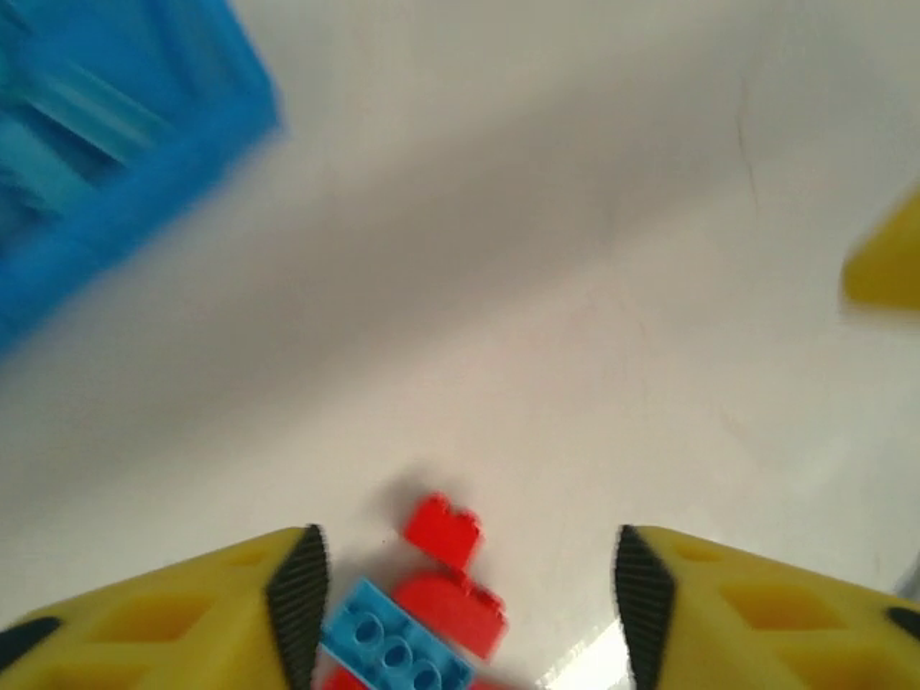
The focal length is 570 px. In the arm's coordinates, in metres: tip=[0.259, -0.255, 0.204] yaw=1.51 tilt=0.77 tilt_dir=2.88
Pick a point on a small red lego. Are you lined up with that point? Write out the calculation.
Small red lego: at (442, 531)
Spot straight below the gripper: (396, 533)
Error right in the image ≈ 0.018 m
Error up in the image ≈ 0.001 m
Image right, in the arm's axes = (cos(yaw), sin(yaw)) = (cos(1.51), sin(1.51)) = (0.061, 0.998)
Image up, in the arm's axes = (-sin(yaw), cos(yaw)) = (-0.998, 0.061)
Move = error right * image right + error up * image up = 0.018 * (0.061, 0.998) + 0.001 * (-0.998, 0.061) = (0.000, 0.018) m
New position = tip + move = (0.259, -0.255) + (0.000, 0.018) = (0.259, -0.237) m
Distance to move = sqrt(0.000^2 + 0.018^2) = 0.018 m
Lined up (within 0.02 m)? 0.018 < 0.02, so yes
